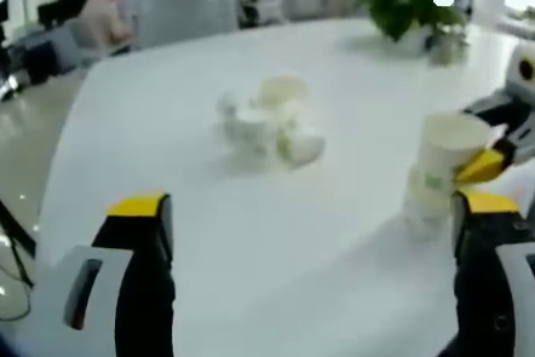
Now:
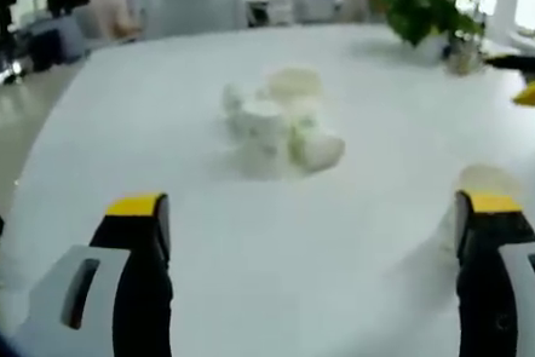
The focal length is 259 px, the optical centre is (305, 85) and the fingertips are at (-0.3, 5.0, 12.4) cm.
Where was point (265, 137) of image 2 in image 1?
[257, 140]
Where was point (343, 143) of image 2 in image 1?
[323, 141]
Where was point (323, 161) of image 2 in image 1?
[306, 157]
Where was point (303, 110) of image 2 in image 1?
[288, 113]
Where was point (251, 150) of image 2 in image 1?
[244, 152]
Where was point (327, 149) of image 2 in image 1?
[308, 147]
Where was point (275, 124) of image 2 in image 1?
[265, 128]
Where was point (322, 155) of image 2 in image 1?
[305, 152]
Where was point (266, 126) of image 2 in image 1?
[257, 131]
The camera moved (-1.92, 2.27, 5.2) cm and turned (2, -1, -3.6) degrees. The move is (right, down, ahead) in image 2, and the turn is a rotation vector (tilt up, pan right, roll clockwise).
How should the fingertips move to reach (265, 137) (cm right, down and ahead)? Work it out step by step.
Same point in image 1: (257, 140)
Lens distortion: small
Without the rotation = (257, 140) rotated by (-2, 1, 3.6) degrees = (258, 146)
Shift in y = 146 − 137 = 9 px, too small to triangulate
Depth ≈ 28.5 cm
Right of the camera = (x − centre x) × depth / focal length = (265 − 305) × 28.5 / 259 = -4.4 cm
Down from the camera = (y − centre y) × depth / focal length = (137 − 85) × 28.5 / 259 = 5.7 cm
From the fingertips = (right, down, depth) − fingertips = (-4.4, 5.7, 28.5) − (-0.3, 5.0, 12.4) = (-4.1, 0.7, 16.1) cm
If I closed now, would that point be between the fingertips? no
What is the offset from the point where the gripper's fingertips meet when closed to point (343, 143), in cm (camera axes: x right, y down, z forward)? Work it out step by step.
Same point in image 1: (323, 141)
Lens distortion: small
Without the rotation = (323, 141) rotated by (-2, 1, 3.6) degrees = (324, 152)
Shift in x = 324 − 343 = -19 px
Pixels from centre = 324 − 305 = 19 px
Depth = (focal length × move right − pixels from centre × move ahead) / shift = (259 × (-1.92) − 19 × 5.2) / (-19) = (-497.28 − 98.8) / (-19) = -596.08 / (-19) = 31.4 cm
Right of the camera = (x − centre x) × depth / focal length = (343 − 305) × 31.4 / 259 = 4.6 cm
Down from the camera = (y − centre y) × depth / focal length = (143 − 85) × 31.4 / 259 = 7.0 cm
From the fingertips = (right, down, depth) − fingertips = (4.6, 7.0, 31.4) − (-0.3, 5.0, 12.4) = (4.9, 2.0, 19.0) cm
If I closed now, would that point be between the fingertips? no
